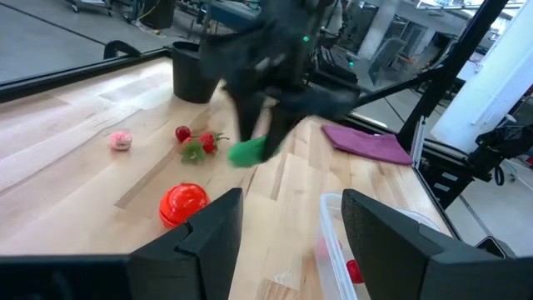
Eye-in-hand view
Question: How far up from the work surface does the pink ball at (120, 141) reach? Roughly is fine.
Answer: 0.02m

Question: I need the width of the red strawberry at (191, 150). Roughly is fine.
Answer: 0.04m

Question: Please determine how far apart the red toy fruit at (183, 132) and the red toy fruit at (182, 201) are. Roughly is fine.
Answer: 0.18m

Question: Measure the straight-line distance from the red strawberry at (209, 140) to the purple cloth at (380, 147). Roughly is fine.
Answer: 0.47m

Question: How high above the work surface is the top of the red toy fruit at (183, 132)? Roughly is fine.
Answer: 0.02m

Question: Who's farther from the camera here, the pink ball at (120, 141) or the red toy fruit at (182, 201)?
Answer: the pink ball

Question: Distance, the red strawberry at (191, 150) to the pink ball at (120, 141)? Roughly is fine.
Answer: 0.10m

